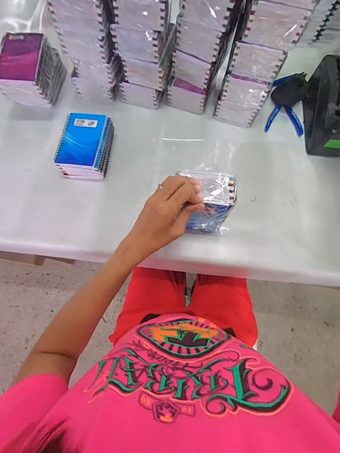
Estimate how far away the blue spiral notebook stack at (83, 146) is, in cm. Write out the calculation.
Opposite edges: (85, 113), (85, 179)
Actual span ≈ 14.8 cm
Span in the image = 179 − 113 = 66 px
Focal length ≈ 210 px
Depth = focal length × actual span ÷ span in the image = 210 × 14.8 ÷ 66 = 47.1 cm
